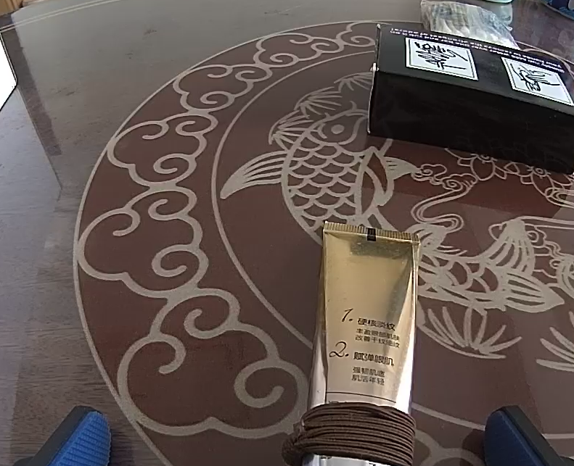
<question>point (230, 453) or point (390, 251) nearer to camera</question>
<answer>That would be point (230, 453).</answer>
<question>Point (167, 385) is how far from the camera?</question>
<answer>That's 12.0 centimetres.</answer>
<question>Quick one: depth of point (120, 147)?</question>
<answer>Close to 19.7 centimetres.</answer>
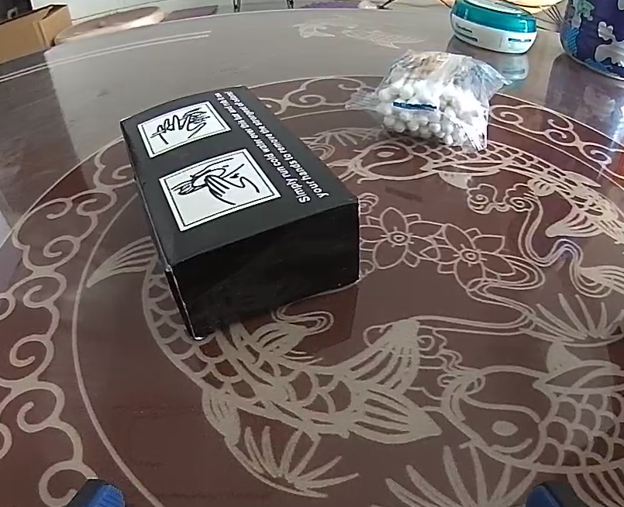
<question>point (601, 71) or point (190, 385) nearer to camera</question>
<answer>That would be point (190, 385).</answer>
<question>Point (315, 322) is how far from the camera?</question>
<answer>That's 14.9 centimetres.</answer>
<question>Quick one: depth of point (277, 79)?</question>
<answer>Close to 29.4 centimetres.</answer>
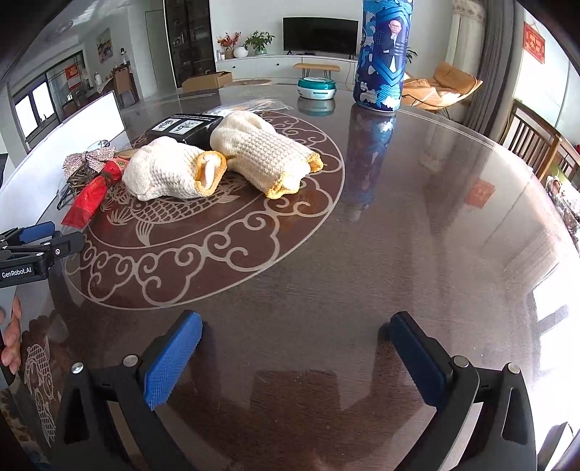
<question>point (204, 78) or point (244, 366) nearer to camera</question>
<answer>That would be point (244, 366).</answer>
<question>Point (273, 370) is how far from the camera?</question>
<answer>That's 9.1 centimetres.</answer>
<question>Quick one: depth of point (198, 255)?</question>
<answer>Close to 12.8 centimetres.</answer>
